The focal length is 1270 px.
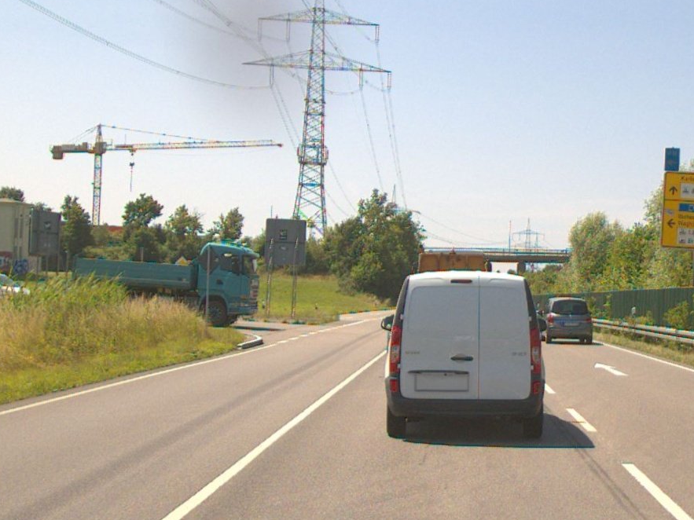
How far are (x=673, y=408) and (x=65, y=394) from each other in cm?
912

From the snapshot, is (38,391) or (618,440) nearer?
(618,440)

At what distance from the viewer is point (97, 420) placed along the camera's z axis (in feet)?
52.1

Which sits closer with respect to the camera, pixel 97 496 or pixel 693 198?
pixel 97 496

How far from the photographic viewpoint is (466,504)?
943cm

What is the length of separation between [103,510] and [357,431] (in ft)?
18.0

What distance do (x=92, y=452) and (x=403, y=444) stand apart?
3.11 metres

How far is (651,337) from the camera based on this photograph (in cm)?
4167

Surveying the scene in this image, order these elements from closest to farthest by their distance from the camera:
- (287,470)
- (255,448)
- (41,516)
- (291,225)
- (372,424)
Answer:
(41,516) → (287,470) → (255,448) → (372,424) → (291,225)

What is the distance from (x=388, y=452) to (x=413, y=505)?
3.12 m

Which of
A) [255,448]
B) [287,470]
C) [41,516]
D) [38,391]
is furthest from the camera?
[38,391]

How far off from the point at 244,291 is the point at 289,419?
38.5 meters

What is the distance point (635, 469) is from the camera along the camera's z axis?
1131 cm

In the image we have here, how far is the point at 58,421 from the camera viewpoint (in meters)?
15.7

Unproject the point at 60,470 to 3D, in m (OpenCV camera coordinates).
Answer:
(-2.55, 1.79, 11.65)

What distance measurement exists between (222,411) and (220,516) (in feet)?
27.3

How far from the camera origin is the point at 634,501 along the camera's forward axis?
9.53 m

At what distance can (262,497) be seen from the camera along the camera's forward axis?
9.85 meters

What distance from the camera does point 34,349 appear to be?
1047 inches

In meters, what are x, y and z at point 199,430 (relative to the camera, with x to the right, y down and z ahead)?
(-1.68, 1.86, 14.71)

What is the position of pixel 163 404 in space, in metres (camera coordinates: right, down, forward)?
(-2.59, 1.95, 18.37)

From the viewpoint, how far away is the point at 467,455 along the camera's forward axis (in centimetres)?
1223
